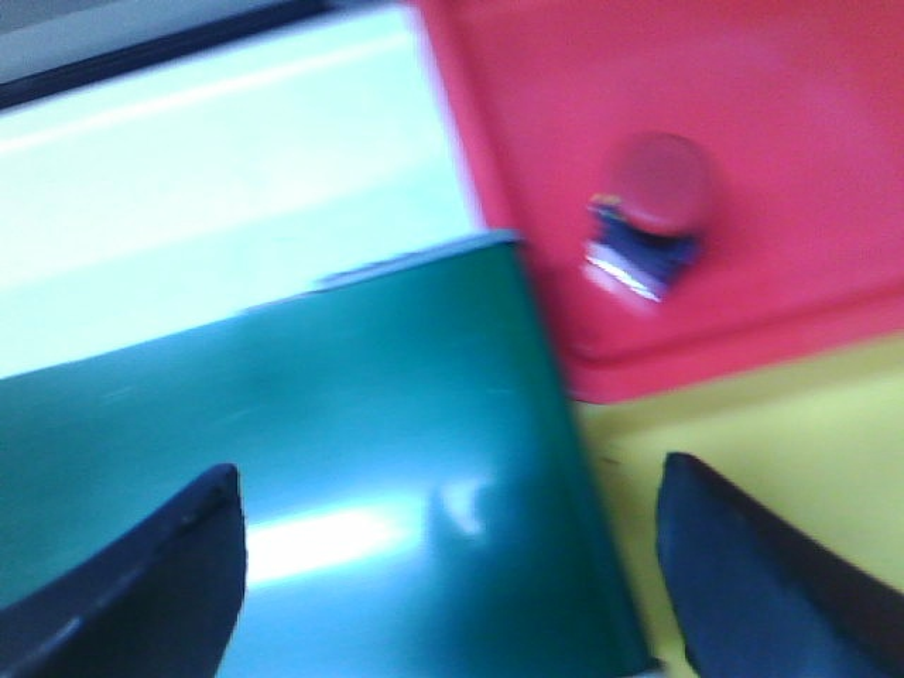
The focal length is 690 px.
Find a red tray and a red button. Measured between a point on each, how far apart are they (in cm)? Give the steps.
Red tray: at (788, 88), depth: about 34.0 cm
Red button: at (664, 182), depth: about 25.0 cm
Gap in the image plane: about 10.8 cm
Depth gap = 34.0 - 25.0 = 9.0 cm
Total distance = sqrt(gap in the image plane^2 + depth gap^2) = sqrt(10.8^2 + 9.0^2) = 14.1 cm
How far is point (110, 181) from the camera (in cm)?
36.7
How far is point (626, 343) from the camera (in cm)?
31.2
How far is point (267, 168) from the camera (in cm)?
35.9
